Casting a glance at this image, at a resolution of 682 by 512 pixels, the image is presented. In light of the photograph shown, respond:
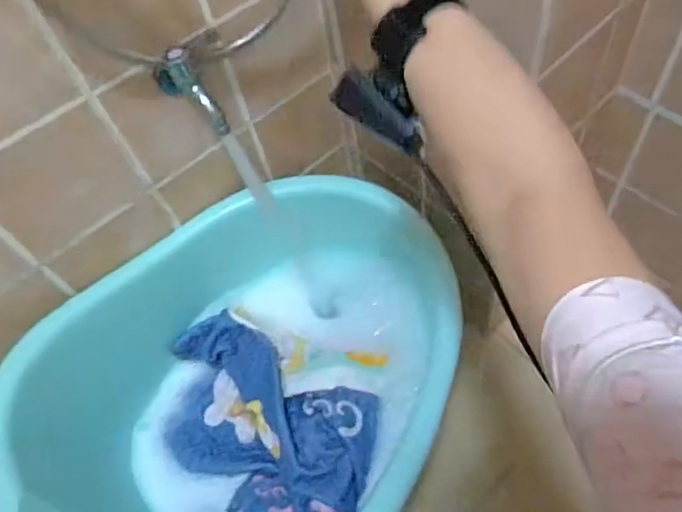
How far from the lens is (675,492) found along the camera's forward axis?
7.39 inches

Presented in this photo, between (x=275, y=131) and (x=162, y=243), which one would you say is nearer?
(x=162, y=243)

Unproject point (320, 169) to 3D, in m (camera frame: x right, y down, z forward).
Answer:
(-0.029, -0.138, 0.886)

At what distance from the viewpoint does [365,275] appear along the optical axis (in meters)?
0.874

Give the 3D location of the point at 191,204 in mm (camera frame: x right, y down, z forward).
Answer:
(-210, -75, 819)

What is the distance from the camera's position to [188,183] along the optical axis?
804 millimetres

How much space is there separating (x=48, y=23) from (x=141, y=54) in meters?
0.094

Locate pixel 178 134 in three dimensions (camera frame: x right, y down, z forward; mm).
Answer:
(-193, -148, 691)

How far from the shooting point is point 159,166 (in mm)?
705

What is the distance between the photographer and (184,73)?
1.961 ft

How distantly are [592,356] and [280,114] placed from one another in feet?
2.251

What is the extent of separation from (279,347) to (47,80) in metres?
0.481

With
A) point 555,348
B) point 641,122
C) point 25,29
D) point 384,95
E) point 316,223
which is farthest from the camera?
point 316,223

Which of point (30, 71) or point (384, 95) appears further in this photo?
point (30, 71)

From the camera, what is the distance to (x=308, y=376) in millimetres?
787

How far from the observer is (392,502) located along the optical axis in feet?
1.884

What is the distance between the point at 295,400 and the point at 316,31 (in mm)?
504

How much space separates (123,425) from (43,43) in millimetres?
520

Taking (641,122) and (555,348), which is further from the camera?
(641,122)

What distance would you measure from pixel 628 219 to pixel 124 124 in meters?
0.718

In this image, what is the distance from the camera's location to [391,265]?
0.842 metres

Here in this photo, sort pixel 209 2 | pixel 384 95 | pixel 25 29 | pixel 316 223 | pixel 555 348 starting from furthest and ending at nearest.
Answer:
1. pixel 316 223
2. pixel 209 2
3. pixel 25 29
4. pixel 384 95
5. pixel 555 348

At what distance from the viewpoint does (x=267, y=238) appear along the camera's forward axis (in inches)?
33.97
